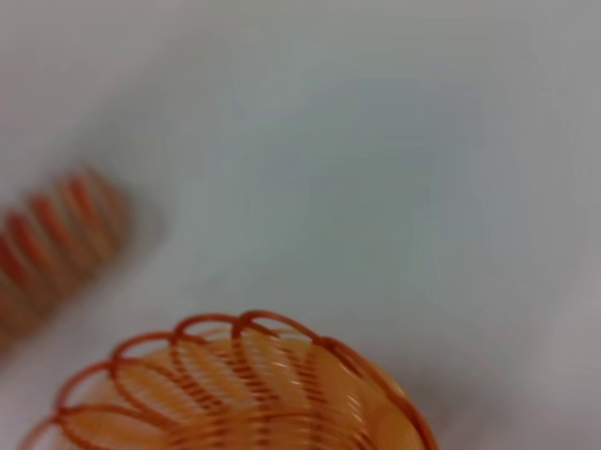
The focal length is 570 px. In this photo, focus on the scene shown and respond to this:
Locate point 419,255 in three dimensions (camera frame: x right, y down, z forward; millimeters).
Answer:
(60, 15, 301)

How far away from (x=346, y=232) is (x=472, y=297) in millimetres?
78

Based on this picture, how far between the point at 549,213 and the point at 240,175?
178 millimetres

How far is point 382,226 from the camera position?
316mm

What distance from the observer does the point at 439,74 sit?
1.157 feet

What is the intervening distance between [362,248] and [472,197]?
66 millimetres

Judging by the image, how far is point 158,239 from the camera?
348 millimetres

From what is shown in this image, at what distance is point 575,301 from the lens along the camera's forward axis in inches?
10.51

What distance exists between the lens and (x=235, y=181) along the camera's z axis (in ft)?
1.16

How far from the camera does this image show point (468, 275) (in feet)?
0.95

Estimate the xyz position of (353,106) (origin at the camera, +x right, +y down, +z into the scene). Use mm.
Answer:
(29, -75, 355)

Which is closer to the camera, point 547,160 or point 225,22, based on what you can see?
point 547,160

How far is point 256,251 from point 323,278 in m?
0.04

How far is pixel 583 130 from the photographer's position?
30.9 cm

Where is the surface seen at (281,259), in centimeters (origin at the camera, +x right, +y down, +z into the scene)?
(-1.5, 1.9, 32.1)

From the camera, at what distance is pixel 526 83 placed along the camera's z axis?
33.4 cm

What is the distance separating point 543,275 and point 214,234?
0.598ft

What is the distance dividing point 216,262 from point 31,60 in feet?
0.77

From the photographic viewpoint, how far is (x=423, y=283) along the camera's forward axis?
292 millimetres
